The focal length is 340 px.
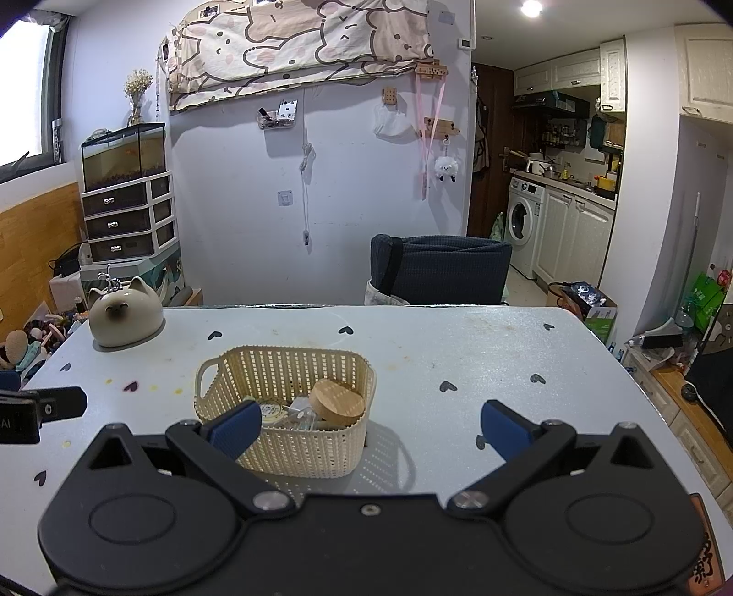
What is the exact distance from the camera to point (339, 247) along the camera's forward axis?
126.1 cm

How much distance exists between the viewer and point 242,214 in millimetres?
1179

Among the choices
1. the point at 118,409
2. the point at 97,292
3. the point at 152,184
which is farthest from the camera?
the point at 152,184

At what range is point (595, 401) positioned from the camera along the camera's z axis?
1.489ft

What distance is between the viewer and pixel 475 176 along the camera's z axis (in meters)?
2.909

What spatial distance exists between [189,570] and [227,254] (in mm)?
1371

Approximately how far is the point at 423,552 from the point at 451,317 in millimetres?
658

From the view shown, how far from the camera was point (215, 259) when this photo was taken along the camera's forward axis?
1.259 metres

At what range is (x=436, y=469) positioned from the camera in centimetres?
37.1

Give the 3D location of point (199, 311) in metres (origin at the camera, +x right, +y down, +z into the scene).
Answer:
(-0.389, -0.018, 0.689)

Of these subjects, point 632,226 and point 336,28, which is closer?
point 336,28

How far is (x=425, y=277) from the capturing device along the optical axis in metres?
0.851

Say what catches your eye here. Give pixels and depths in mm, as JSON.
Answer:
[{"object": "dark chair", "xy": [440, 270], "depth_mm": 845}, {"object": "white table", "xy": [481, 348], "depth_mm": 587}, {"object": "cream plastic basket", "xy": [303, 451], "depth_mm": 317}, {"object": "cat-shaped ceramic pot", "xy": [125, 317], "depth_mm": 535}, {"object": "round wooden lid", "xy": [337, 402], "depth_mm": 392}]

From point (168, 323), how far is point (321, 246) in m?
0.721

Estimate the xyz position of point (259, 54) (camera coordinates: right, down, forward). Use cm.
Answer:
(-38.9, -89.7, 84.9)

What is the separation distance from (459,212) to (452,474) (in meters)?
1.053

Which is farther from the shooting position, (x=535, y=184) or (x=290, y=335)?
(x=535, y=184)

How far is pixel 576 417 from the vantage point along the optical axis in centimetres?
42.8
